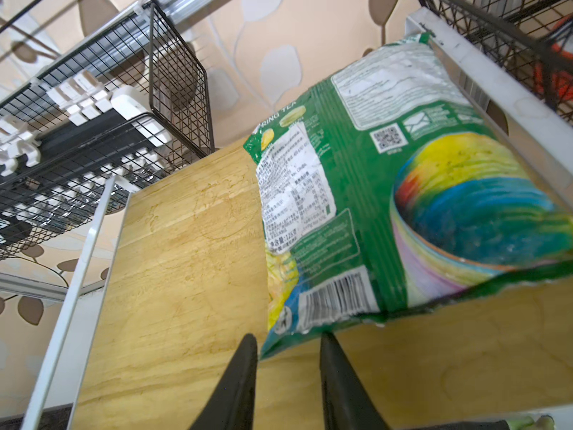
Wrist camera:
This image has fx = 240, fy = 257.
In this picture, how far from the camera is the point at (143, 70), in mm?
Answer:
325 mm
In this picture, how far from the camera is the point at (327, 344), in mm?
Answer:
86 mm
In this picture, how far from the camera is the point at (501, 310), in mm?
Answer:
96 mm
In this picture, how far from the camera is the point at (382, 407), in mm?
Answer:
98 mm
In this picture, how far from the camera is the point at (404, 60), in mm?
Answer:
115 mm
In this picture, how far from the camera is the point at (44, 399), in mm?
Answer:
142 mm
